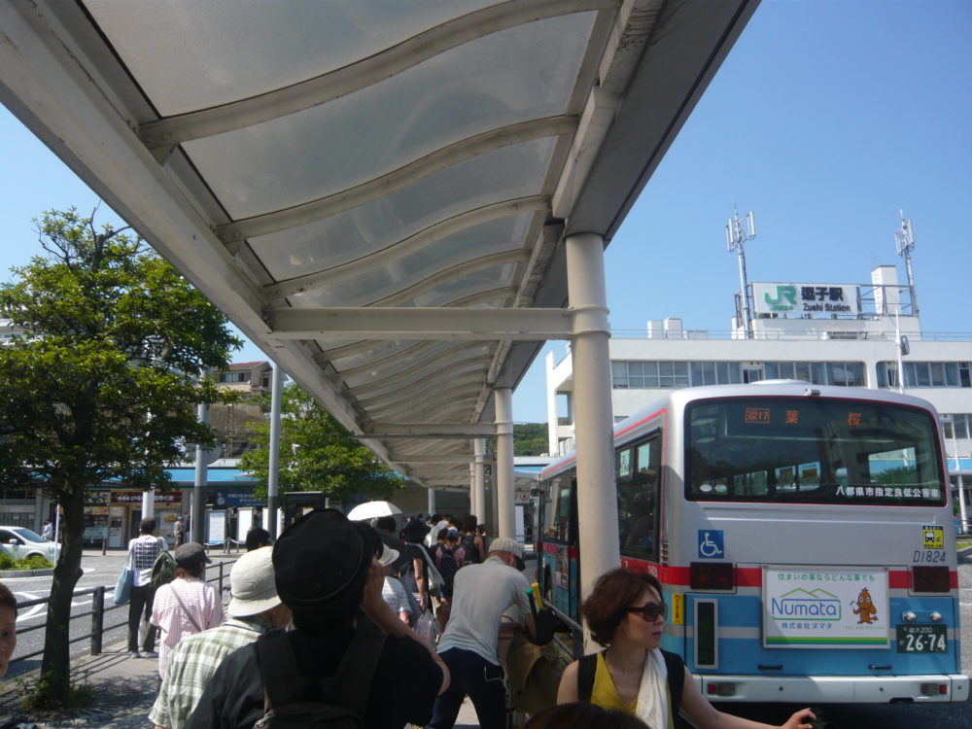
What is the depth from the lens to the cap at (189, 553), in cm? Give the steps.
Edges: (173, 556), (207, 553)
Real size parallel to the image plane ≈ 20.4 cm
Size in the image = √((207 - 173)² + (556 - 553)²) = 34 px
Focal length ≈ 790 px
Depth = focal length × real size / size in the image = 790 × 20.4 / 34 = 474.0 cm
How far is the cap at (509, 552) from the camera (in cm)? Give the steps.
Edges: (488, 547), (524, 564)
Real size parallel to the image plane ≈ 22.3 cm
Size in the image = √((524 - 488)² + (564 - 547)²) = 40 px
Depth = focal length × real size / size in the image = 790 × 22.3 / 40 = 440.4 cm
